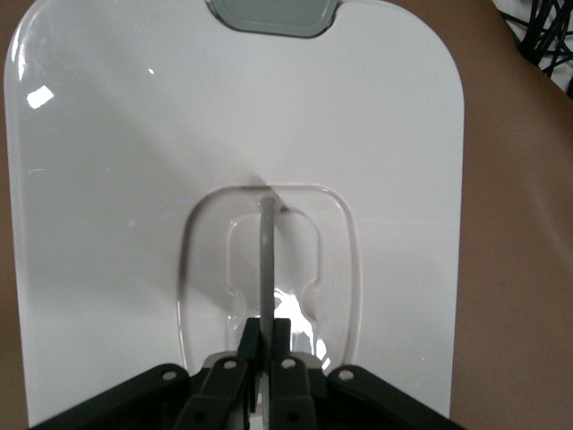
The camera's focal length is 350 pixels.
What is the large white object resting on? A brown surface
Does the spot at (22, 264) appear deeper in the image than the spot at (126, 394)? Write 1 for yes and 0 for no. 1
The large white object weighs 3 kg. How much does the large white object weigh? 3 kg
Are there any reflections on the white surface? Yes, the glossy white surface shows bright reflections of light.
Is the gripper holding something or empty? The gripper is holding a thin grey strip between its black fingers.
